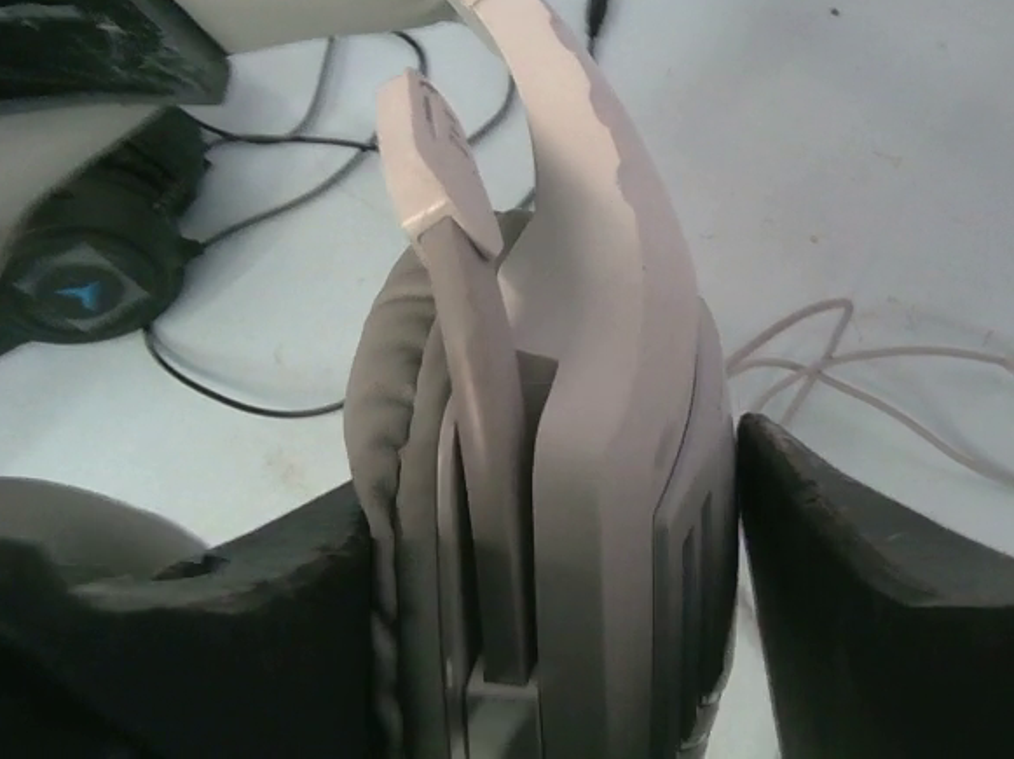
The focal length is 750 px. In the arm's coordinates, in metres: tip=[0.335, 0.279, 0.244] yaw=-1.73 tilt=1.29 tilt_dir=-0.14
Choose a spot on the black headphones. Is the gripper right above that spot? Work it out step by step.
Black headphones: pixel (96, 260)
Going straight down, the gripper lands at: (601, 431)
Gap right in the picture ≈ -0.265 m
Gap up in the picture ≈ 0.140 m
Picture right, in the arm's axes = (cos(yaw), sin(yaw)) = (cos(-1.73), sin(-1.73)) = (-0.159, -0.987)
Picture up, in the arm's axes = (-sin(yaw), cos(yaw)) = (0.987, -0.159)
Move = gap right × picture right + gap up × picture up = -0.265 × (-0.159, -0.987) + 0.140 × (0.987, -0.159) = (0.180, 0.239) m
Goal = tip + move = (0.335, 0.279) + (0.180, 0.239) = (0.515, 0.518) m
Length of the move = √(0.180² + 0.239²) = 0.299 m
Lined up (within 0.02 m)? 0.299 ≥ 0.02, so no
